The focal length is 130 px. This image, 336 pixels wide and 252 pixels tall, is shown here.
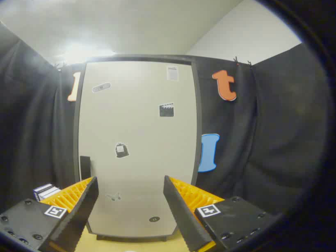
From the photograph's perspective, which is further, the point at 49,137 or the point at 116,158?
the point at 49,137

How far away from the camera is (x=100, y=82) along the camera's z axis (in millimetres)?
331

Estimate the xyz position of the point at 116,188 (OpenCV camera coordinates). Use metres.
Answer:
(-0.128, 0.193, 0.302)

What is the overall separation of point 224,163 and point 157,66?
84.6cm

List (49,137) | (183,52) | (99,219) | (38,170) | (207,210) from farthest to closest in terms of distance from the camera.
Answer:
(183,52) > (49,137) > (38,170) > (99,219) > (207,210)

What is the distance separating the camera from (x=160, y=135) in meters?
0.349

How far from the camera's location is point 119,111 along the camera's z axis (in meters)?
0.334

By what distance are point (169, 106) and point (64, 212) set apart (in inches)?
13.57

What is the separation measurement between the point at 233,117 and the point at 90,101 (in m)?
0.906

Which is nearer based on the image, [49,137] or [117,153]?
[117,153]

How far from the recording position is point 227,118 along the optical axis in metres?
0.899

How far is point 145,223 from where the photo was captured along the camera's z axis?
30.6cm

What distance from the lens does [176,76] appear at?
14.74 inches

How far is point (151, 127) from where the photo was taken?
1.135 ft

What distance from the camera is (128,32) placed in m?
1.374

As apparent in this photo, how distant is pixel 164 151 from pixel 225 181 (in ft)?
2.702

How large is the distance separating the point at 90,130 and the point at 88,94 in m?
0.120

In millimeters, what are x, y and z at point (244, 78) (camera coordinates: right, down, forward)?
(631, -417, 881)

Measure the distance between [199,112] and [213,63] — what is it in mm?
787

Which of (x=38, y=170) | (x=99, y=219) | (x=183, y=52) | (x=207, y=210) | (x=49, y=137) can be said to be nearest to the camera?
(x=207, y=210)

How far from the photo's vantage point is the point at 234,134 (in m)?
0.889

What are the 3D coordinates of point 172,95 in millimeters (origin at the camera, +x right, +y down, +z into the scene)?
(15, -95, 366)

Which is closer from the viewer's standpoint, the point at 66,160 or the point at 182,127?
the point at 182,127
